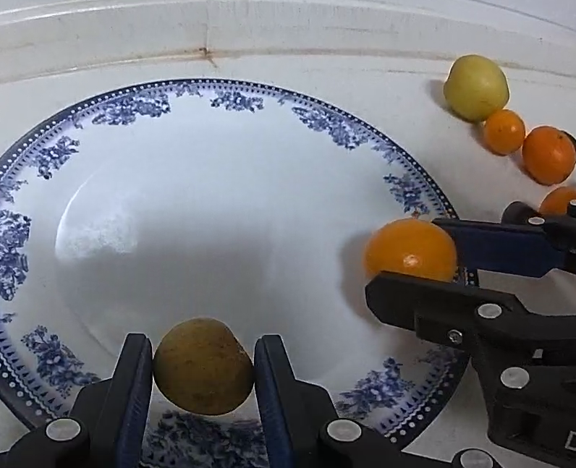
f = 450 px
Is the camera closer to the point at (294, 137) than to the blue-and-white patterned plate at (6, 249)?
no
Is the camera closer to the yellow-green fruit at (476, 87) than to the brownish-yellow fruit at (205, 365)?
no
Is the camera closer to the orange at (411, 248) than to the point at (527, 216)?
yes
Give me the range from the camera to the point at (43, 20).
about 22.8 centimeters
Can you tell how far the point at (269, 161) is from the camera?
about 21.9 centimeters
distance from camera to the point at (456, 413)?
about 15.0 centimeters
